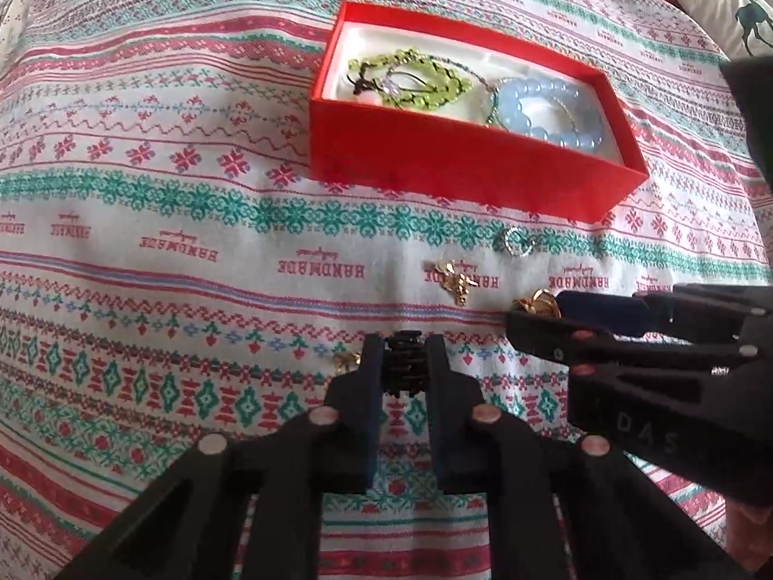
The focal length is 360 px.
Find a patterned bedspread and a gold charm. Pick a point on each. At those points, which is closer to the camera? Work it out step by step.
Patterned bedspread: pixel (155, 280), depth: about 13.4 cm
Gold charm: pixel (454, 282), depth: about 17.4 cm
Compare the depths: 13.4 < 17.4
Closer to the camera: patterned bedspread
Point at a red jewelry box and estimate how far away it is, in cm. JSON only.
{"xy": [382, 147], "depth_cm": 15.7}
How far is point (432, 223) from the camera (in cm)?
18.0
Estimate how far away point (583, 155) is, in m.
0.15
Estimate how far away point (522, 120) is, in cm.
17.1
